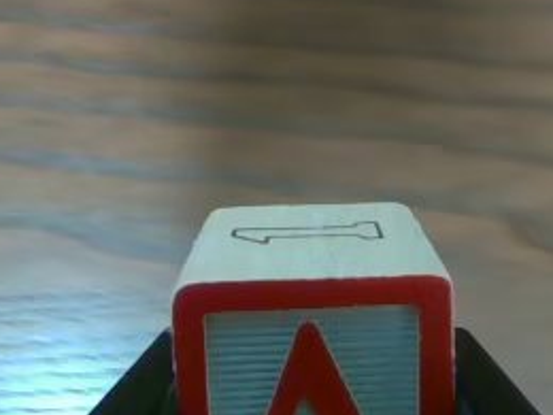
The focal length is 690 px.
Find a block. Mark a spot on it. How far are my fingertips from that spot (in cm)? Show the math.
Where the fingertips would meet: pixel (306, 365), depth ~ 9.5 cm
Block: pixel (313, 292), depth ~ 7.2 cm
Ahead = object depth - fingertip depth = 7.2 - 9.5 = -2.3 cm
Right of the fingertips ~ 0.1 cm
Down from the fingertips ~ -1.6 cm
Straight-line distance = sqrt(ahead**2 + right**2 + down**2) = sqrt((-2.3)**2 + 0.1**2 + (-1.6)**2) = 2.8 cm
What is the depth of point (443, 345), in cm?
7.4
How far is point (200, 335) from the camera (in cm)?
7.2
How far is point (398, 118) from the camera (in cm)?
17.1
